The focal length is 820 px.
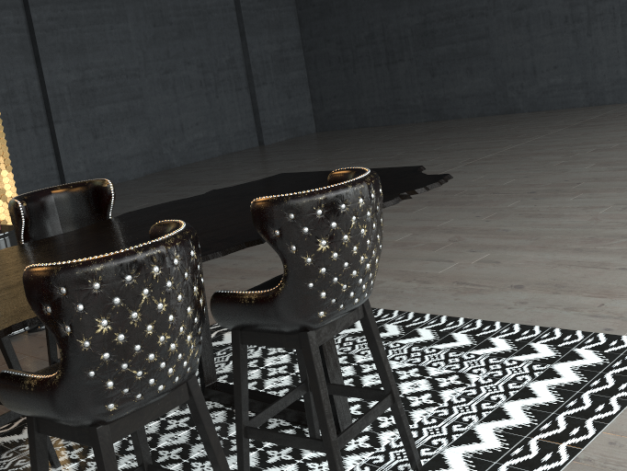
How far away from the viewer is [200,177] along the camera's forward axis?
43.2ft

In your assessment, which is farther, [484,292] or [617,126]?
[617,126]

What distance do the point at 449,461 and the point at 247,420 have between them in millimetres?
745

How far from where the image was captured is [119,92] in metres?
14.3

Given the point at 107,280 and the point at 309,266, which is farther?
the point at 309,266

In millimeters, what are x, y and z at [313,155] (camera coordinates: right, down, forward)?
(-10, -1350, 13660)

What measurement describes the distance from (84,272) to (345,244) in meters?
0.84

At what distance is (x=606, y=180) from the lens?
752 centimetres

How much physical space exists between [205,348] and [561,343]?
1647 millimetres

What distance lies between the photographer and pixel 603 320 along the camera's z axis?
411 cm

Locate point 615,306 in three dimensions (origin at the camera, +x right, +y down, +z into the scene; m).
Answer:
(1.53, 0.36, 4.28)

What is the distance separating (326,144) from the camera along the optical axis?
49.1 ft

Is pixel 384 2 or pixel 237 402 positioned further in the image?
pixel 384 2

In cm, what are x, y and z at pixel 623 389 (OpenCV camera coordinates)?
(121, 60, 333)

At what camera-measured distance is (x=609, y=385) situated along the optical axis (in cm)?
338

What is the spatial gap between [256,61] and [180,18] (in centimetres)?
196

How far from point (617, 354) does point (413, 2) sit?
13007 mm

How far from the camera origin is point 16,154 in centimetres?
1310

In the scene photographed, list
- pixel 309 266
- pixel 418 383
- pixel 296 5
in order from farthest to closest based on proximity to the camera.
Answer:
pixel 296 5 > pixel 418 383 > pixel 309 266

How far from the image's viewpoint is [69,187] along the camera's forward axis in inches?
151

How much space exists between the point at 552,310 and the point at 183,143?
12.1 metres

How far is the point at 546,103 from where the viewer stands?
14.5 metres

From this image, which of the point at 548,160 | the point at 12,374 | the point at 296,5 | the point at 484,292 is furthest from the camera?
the point at 296,5
